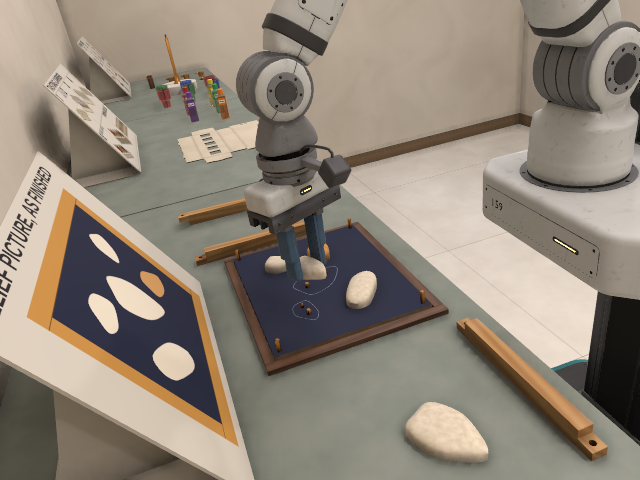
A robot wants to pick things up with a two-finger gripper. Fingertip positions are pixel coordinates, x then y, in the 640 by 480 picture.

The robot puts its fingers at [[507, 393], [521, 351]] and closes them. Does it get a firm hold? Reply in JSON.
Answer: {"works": true}

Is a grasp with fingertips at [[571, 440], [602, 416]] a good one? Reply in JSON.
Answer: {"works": false, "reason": "off_balance"}

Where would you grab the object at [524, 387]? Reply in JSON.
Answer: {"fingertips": [[482, 375], [559, 381]]}

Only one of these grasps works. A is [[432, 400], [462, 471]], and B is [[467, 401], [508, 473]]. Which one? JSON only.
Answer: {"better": "A", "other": "slips"}

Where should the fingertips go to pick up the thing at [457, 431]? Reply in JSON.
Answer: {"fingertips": [[432, 465], [464, 410]]}

